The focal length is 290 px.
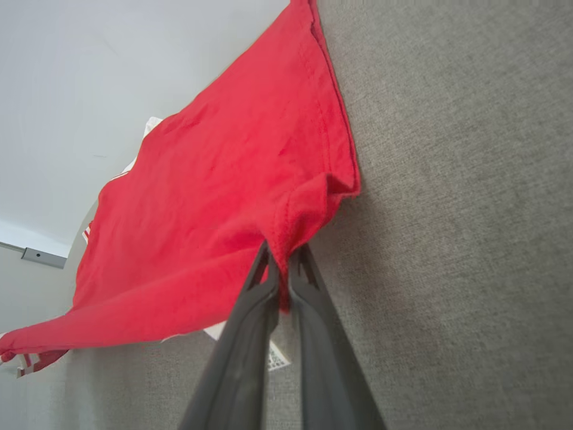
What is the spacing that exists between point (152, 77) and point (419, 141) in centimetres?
58.5

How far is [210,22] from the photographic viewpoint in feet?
1.585

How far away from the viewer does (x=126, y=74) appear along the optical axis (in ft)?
1.838

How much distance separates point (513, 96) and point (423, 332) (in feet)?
0.339

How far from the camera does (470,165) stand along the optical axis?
4.71 inches

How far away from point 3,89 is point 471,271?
2.758ft

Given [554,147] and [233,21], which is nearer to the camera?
[554,147]

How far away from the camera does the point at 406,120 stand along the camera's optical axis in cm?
14.4

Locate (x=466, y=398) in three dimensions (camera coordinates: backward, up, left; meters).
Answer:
(-0.098, -0.064, -0.063)

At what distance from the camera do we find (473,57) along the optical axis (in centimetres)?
13.3

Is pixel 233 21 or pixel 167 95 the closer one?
pixel 233 21

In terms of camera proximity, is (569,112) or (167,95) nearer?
(569,112)

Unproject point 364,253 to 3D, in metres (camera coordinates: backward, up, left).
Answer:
(-0.138, -0.018, -0.037)

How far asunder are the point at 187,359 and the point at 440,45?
0.797 ft

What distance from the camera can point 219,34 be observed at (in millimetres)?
500

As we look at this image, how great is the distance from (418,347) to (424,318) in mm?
12

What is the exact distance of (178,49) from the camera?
0.521 m

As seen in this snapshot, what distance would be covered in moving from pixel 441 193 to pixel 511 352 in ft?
0.207

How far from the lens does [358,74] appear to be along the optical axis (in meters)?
0.176

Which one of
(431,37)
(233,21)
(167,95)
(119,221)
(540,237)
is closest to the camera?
(540,237)

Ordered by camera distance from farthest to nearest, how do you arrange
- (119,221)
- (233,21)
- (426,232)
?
(233,21) > (119,221) > (426,232)

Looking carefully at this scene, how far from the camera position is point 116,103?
0.614 m

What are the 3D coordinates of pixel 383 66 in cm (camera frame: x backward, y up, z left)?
(-16.6, 8.5, -5.6)
